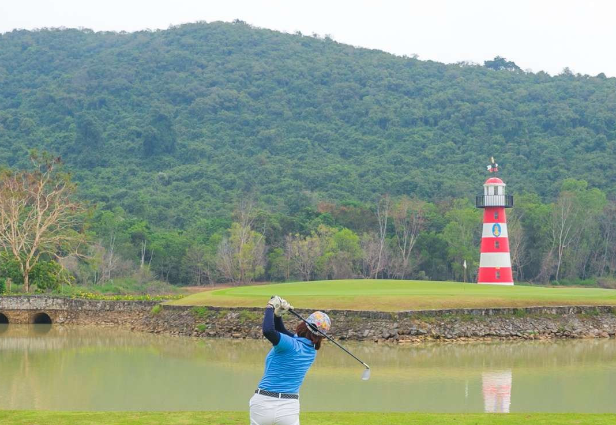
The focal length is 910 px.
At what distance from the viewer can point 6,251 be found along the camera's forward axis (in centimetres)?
6536

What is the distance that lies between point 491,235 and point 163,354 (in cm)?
2851

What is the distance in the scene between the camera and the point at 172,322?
50.5 meters

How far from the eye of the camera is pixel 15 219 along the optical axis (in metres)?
61.4

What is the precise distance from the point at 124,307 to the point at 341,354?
22.1 metres

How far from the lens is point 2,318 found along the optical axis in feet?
189

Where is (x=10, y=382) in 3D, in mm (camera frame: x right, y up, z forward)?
(-9591, -5483, 29088)

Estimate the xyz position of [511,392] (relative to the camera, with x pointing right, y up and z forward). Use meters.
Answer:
(5.88, -5.22, 26.52)

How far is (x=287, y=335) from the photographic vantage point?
26.3ft

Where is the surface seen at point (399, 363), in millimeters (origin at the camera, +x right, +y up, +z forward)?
(3509, -5796, 35121)

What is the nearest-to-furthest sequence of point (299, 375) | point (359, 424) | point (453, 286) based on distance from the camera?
point (299, 375) < point (359, 424) < point (453, 286)

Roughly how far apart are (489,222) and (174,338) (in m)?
23.8

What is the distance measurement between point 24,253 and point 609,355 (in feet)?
145

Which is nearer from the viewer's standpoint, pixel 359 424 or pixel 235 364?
pixel 359 424

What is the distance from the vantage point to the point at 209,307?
163ft

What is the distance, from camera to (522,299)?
155 feet

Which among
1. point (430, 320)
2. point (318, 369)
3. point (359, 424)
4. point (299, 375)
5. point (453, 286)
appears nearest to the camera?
point (299, 375)

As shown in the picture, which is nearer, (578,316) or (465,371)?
(465,371)

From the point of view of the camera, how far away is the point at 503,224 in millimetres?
60874

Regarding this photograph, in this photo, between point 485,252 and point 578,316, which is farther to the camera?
point 485,252

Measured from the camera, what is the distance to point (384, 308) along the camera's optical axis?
45715mm

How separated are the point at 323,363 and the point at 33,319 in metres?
29.6

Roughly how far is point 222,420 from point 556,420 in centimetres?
574
